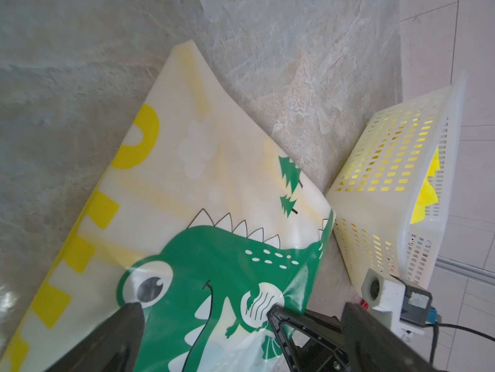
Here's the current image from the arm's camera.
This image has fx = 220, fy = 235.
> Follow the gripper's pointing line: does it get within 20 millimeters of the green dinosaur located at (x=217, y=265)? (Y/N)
N.
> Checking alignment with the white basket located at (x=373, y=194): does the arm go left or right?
right
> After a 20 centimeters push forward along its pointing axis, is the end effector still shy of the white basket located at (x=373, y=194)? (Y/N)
N.
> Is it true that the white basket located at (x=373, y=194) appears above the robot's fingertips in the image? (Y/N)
Y.
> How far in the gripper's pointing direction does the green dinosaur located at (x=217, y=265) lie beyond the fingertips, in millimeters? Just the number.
55
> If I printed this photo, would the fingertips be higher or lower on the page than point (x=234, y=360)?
Higher.
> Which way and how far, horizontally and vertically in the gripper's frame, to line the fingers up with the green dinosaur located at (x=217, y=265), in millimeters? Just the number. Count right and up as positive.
-22, -34
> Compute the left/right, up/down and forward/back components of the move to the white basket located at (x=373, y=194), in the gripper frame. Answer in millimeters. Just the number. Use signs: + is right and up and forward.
138, -25, 141
